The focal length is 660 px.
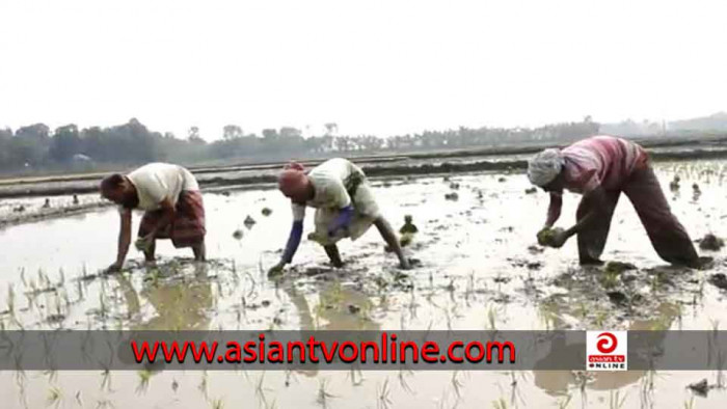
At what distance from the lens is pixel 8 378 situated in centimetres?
362

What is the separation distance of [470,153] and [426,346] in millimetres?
28974

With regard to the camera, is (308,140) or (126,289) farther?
(308,140)

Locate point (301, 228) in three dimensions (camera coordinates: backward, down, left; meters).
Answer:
(-5.34, 0.20, 0.50)

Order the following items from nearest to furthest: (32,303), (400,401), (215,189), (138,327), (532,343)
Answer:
(400,401)
(532,343)
(138,327)
(32,303)
(215,189)

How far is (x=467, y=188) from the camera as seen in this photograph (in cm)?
1440

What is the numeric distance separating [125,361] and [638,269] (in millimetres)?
3817

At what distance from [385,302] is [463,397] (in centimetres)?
168

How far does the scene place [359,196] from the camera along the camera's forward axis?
18.5ft

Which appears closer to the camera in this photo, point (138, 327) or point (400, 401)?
point (400, 401)

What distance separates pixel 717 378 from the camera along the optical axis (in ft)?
9.87

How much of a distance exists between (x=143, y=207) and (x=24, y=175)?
38.0m

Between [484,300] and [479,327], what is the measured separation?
61 cm

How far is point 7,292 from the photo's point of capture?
602 cm

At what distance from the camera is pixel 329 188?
5176mm

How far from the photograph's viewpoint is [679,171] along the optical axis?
48.6 ft

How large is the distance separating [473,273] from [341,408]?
2675 millimetres

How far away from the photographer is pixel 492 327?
3.82 metres

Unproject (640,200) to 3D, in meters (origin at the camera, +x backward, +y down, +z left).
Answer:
(-5.25, -0.03, -2.21)

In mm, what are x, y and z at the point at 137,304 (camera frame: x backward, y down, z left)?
(-5086, 775, 1748)

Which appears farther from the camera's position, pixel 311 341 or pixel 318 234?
pixel 318 234

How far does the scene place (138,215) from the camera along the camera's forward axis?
13383 millimetres

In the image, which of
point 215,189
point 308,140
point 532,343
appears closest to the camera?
point 532,343
